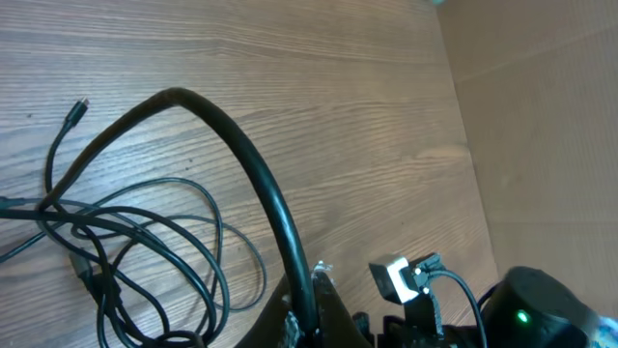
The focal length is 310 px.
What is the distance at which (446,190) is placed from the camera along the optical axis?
0.734m

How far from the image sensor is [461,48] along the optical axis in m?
0.810

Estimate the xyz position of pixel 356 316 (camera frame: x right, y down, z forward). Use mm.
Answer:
(53, 160, 352)

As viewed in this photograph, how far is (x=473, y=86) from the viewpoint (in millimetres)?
802

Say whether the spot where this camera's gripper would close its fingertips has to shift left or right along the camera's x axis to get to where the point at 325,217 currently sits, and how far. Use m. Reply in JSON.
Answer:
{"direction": "right", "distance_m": 0.026}

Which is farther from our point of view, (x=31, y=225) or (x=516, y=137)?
(x=516, y=137)

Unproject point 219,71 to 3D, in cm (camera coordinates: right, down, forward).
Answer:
(-12.1, -13.9, 41.9)

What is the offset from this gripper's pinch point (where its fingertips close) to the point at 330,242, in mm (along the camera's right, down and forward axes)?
(34, 73, 401)

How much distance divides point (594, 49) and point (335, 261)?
0.668 meters

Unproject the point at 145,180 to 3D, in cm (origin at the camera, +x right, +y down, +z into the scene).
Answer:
(-18.2, 0.6, 34.5)

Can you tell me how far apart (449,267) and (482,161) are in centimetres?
30.6

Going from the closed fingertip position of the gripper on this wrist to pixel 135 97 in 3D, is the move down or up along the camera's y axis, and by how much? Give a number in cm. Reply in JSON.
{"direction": "up", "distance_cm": 12.1}

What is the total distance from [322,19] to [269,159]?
285 mm

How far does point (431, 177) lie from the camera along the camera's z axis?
70.1cm

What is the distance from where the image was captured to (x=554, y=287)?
27.2cm

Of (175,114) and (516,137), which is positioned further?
(516,137)

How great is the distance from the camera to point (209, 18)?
0.420 metres

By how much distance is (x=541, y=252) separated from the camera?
0.757 metres

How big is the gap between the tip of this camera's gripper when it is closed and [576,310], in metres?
0.281

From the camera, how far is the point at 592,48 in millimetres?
625

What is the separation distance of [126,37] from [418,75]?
1.963 feet

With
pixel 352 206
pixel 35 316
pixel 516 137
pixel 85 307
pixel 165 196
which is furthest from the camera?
pixel 516 137

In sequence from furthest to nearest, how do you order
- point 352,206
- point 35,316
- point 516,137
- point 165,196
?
point 516,137 → point 352,206 → point 165,196 → point 35,316

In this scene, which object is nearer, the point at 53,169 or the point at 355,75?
the point at 53,169

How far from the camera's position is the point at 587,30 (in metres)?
0.626

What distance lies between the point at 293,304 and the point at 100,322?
0.320m

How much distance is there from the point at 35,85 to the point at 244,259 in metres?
0.285
